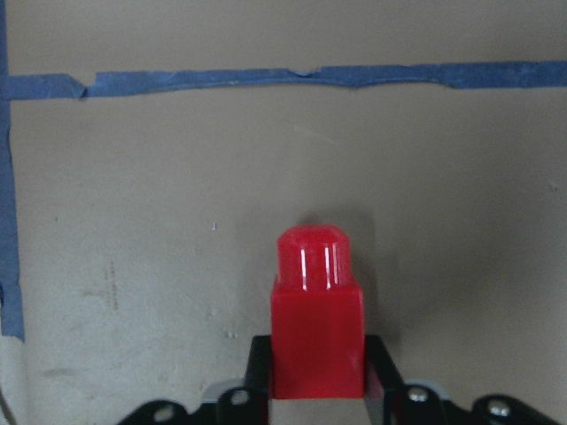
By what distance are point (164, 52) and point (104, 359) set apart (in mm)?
130

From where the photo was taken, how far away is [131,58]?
0.538ft

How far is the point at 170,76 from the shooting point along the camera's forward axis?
164 millimetres

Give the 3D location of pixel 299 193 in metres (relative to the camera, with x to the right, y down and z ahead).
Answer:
(0.005, -0.008, 0.165)

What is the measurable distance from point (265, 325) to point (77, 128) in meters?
0.111

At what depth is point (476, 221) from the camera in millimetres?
163

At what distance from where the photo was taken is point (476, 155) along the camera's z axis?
161 mm

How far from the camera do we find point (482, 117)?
0.525ft

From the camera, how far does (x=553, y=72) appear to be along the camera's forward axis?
158 millimetres

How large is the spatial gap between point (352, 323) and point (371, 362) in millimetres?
14

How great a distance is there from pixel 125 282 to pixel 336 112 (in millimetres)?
111

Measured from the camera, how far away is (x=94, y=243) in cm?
17.1

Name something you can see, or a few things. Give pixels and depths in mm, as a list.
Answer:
- red block (318,328): 138 mm

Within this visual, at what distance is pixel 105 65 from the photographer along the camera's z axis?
165 mm

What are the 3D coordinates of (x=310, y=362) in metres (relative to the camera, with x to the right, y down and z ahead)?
(0.008, 0.050, 0.139)
